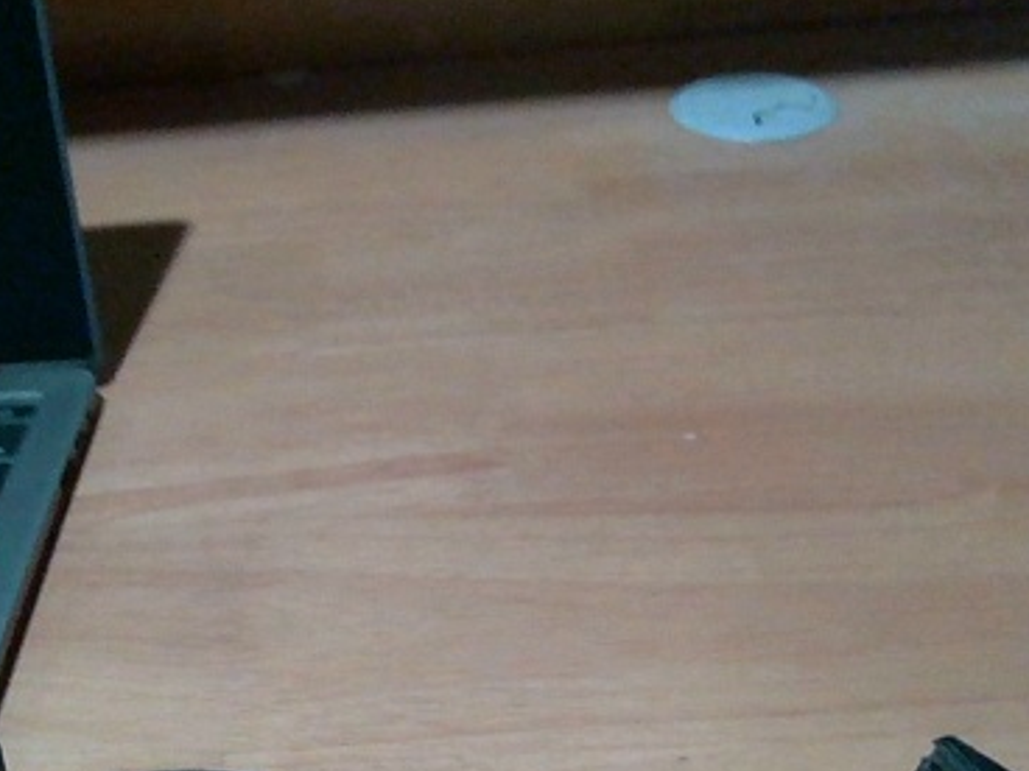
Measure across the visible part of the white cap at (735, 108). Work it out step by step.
True span ≈ 7.1 cm
Endpoints: (669, 108), (837, 108)
Span in pixels = 837 − 669 = 168 px
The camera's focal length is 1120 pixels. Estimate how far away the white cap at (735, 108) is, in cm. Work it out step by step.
Depth = focal length × true span ÷ span in pixels = 1120 × 7.1 ÷ 168 = 47.3 cm
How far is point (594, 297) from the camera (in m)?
0.381
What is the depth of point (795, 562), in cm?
27.5
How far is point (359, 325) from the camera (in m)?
0.380
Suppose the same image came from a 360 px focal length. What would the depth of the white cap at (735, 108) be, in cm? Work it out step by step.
Depth = focal length × true span ÷ span in pixels = 360 × 7.1 ÷ 168 = 15.2 cm
